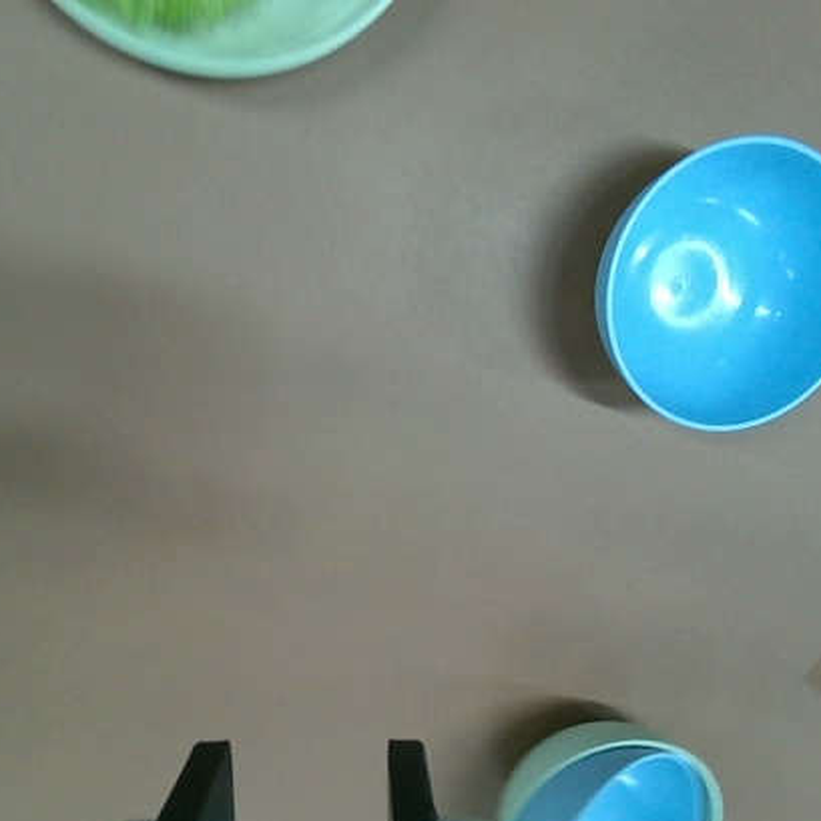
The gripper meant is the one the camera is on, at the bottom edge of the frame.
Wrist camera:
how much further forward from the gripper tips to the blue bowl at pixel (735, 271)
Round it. Counting only the direction the gripper points, the blue bowl at pixel (735, 271) is ahead of the jaw tips by 0.24 meters.
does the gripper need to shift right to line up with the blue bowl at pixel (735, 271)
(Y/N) Y
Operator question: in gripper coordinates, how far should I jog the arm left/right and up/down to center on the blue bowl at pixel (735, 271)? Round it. In the gripper's frame, pointing the fingers straight at the blue bowl at pixel (735, 271) calls for a shift of 0.20 meters right and 0.15 meters up.
